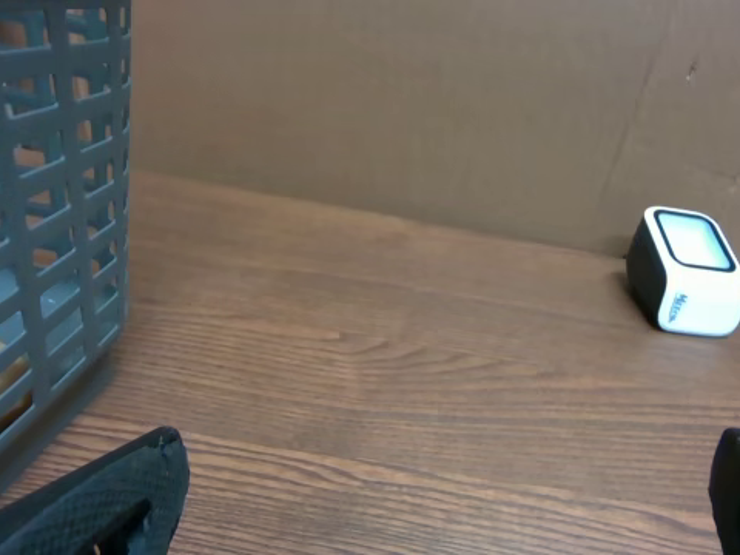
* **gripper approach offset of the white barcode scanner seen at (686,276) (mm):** 358
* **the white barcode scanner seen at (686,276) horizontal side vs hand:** right
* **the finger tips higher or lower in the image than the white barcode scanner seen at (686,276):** lower
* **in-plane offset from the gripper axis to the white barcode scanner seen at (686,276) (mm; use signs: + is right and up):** 234, -135
